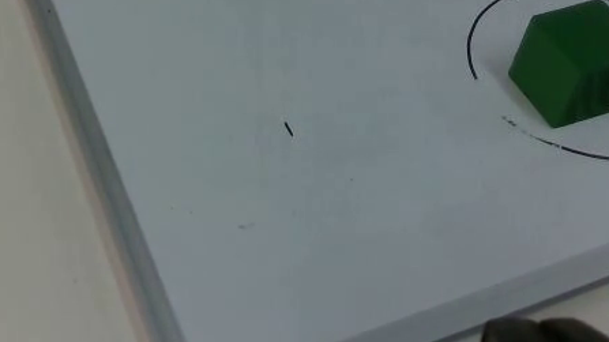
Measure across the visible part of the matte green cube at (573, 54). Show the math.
True span: about 6.6 cm
Endpoints: (561, 10), (591, 116)
Apparent span = sqrt((591 - 561)^2 + (116 - 10)^2) = 110 px
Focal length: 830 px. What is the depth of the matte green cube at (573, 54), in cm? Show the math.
Depth = focal length * true span / apparent span = 830 * 6.6 / 110 = 49.8 cm
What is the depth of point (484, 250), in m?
0.448
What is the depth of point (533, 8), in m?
0.575
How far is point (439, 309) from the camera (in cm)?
42.6
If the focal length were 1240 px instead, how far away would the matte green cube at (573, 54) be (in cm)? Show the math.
Depth = focal length * true span / apparent span = 1240 * 6.6 / 110 = 74.4 cm
